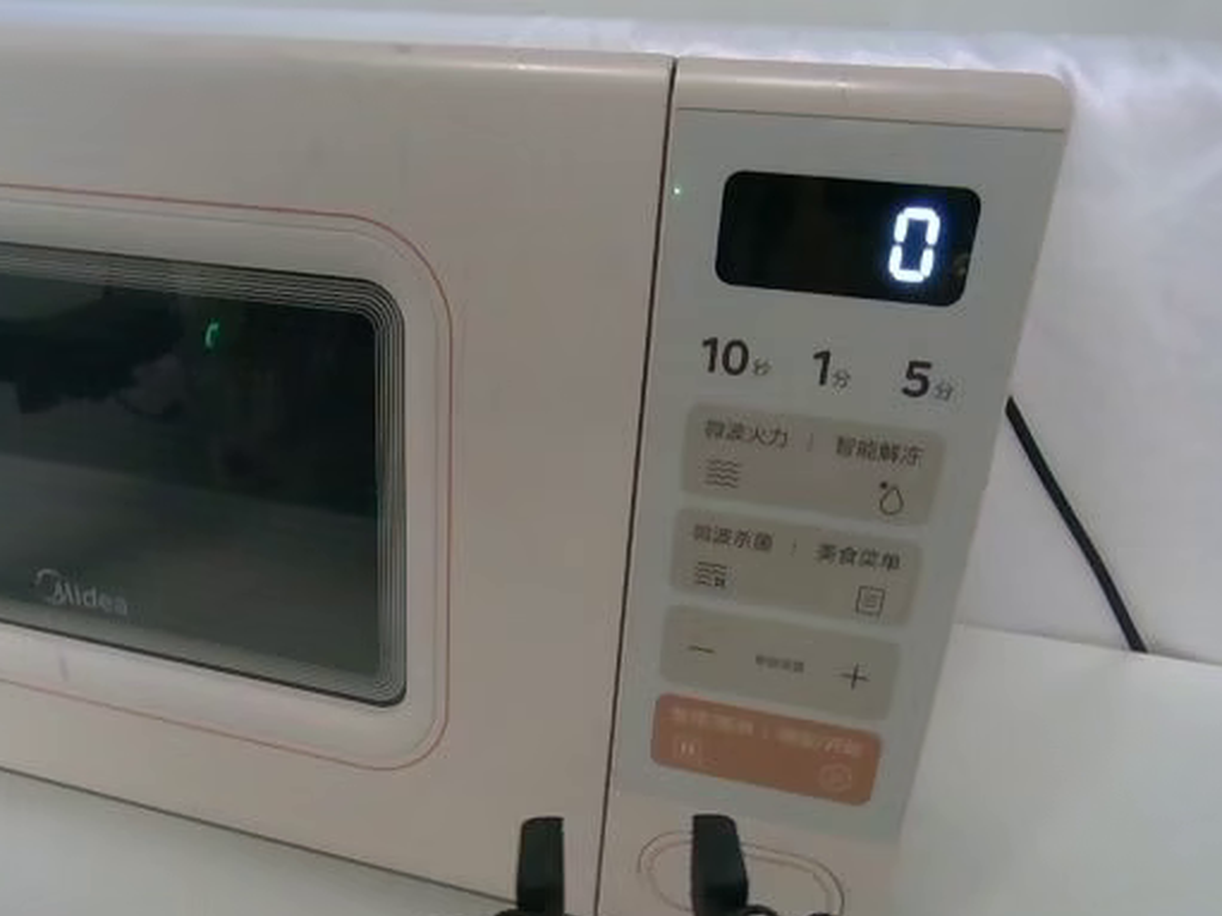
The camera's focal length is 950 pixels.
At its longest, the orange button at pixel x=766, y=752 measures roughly 6 centimeters.
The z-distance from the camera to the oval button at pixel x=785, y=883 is 26 centimeters.
